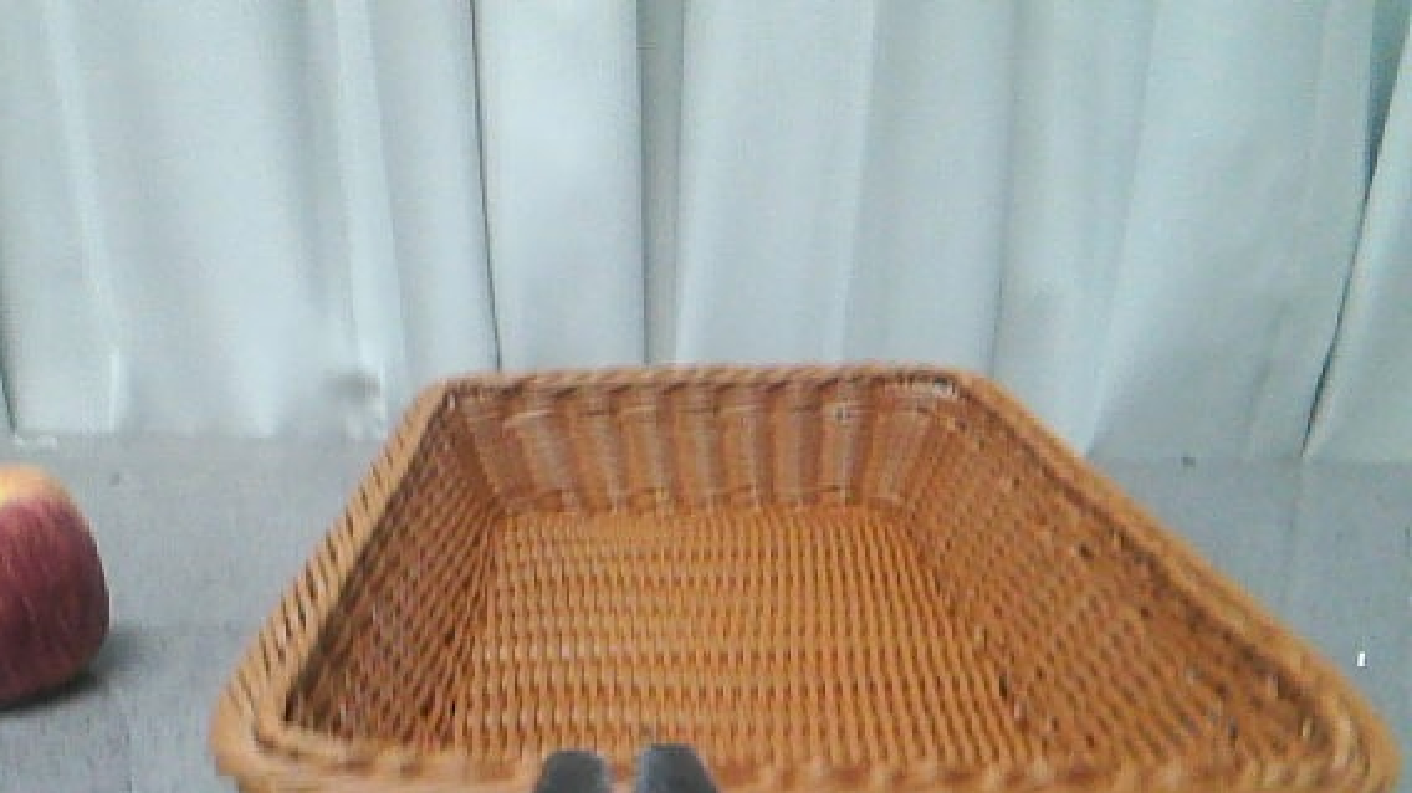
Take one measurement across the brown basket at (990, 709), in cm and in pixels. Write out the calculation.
Actual span ≈ 24.0 cm
Opposite edges: (254, 645), (1333, 672)
Span in pixels = √((1333 - 254)² + (672 - 645)²) = 1079 px
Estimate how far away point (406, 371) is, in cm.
65.4
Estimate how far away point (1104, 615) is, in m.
0.349
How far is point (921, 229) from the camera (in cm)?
61.7
